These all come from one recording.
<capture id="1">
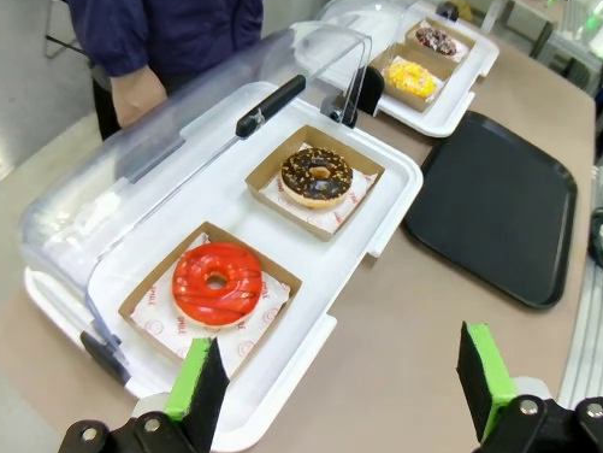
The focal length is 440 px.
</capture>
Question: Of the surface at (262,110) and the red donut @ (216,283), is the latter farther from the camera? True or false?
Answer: true

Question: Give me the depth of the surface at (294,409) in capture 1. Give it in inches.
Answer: 16.0 inches, roughly.

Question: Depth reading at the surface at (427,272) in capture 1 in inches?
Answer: The depth is 20.8 inches.

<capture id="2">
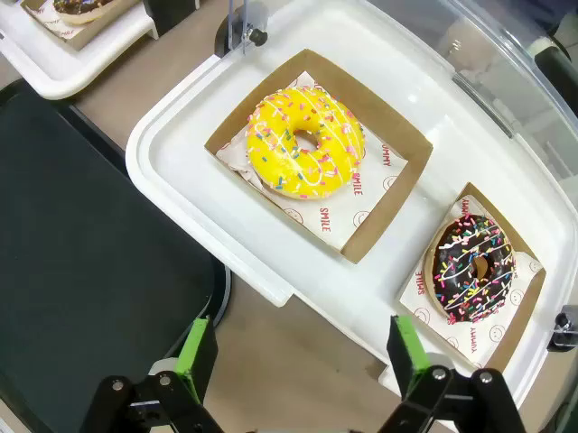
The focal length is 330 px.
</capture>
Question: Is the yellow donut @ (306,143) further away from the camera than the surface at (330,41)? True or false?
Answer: false

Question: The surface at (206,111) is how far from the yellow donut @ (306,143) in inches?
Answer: About 3.5 inches.

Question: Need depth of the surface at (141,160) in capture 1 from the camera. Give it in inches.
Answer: Around 14.0 inches.

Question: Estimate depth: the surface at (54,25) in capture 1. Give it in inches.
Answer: Its depth is about 79.7 inches.

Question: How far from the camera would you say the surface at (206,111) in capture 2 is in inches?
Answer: I'd say 10.1 inches.

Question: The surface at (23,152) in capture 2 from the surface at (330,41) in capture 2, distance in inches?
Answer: That's roughly 12.9 inches.

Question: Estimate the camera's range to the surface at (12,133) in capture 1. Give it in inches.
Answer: 60.7 inches from the camera.

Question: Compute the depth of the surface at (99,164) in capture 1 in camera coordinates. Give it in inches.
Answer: 13.6 inches from the camera.

